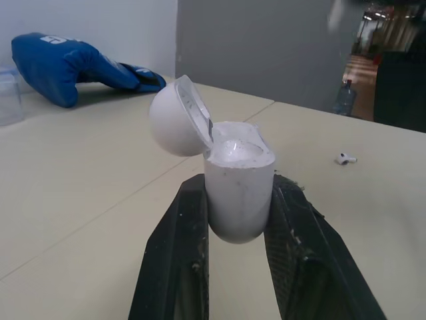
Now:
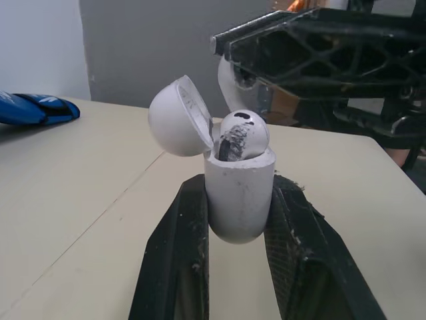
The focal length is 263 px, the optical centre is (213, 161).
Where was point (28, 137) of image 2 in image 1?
[124, 100]
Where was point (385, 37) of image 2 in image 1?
moved
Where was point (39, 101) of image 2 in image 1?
[136, 70]
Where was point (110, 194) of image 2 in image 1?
[188, 159]
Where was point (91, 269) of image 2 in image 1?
hidden
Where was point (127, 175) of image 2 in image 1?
hidden
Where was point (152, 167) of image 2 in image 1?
hidden
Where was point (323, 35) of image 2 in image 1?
moved
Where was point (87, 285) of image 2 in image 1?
hidden
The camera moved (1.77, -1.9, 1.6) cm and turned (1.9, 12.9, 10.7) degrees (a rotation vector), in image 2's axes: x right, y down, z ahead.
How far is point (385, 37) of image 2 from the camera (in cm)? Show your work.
Match in image 1: it moved, so can't triangulate
Estimated depth ≈ 8.0 cm
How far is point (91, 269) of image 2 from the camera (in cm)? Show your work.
Match in image 1: hidden, so can't triangulate
Estimated depth ≈ 22.1 cm
